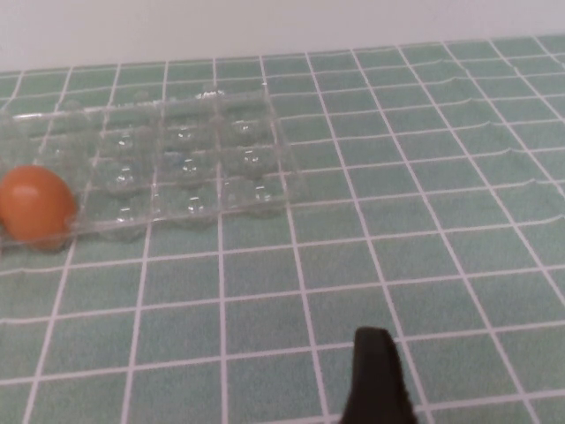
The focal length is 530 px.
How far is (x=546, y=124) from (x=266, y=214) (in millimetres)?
249

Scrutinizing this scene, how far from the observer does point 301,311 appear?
0.999 ft

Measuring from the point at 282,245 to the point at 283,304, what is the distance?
4.7cm

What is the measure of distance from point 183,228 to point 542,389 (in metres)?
0.23

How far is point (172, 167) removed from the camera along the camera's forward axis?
39.8 centimetres

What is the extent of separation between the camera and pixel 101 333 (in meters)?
0.29

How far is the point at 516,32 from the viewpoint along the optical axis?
1.855 ft

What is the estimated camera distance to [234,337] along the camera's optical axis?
0.959 feet

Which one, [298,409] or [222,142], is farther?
[222,142]

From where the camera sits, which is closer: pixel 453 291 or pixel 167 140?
pixel 453 291

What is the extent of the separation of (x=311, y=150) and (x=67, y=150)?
18.7cm

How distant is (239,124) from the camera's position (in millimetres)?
441

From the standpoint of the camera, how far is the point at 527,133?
42.9 centimetres

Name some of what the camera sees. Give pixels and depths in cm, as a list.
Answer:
- tray (185, 150): 41.3 cm

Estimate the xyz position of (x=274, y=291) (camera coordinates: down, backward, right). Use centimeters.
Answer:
(4.0, -31.5, -0.4)

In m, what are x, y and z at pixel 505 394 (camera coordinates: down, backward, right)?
(0.085, -0.268, 0.111)

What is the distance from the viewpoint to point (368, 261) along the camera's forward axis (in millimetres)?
331

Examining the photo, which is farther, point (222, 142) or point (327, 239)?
point (222, 142)
